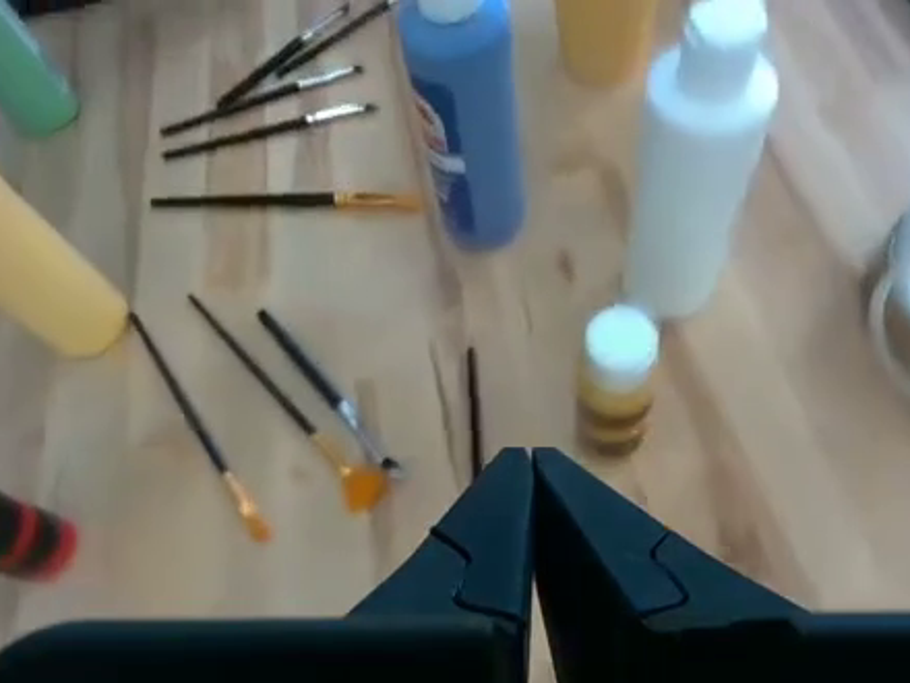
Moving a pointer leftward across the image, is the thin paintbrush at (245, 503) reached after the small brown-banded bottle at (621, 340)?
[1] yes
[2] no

1

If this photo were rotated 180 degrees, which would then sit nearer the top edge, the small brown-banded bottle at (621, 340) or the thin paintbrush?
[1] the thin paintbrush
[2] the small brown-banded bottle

1

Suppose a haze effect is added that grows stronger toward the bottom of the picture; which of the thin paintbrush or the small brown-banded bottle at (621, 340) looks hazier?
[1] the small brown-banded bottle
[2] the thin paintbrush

2

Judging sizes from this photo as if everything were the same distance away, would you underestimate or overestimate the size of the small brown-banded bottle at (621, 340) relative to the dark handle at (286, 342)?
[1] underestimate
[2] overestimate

2

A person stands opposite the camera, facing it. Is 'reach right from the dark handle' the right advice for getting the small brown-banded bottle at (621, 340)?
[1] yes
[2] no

2

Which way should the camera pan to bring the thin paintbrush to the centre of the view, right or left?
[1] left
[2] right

1

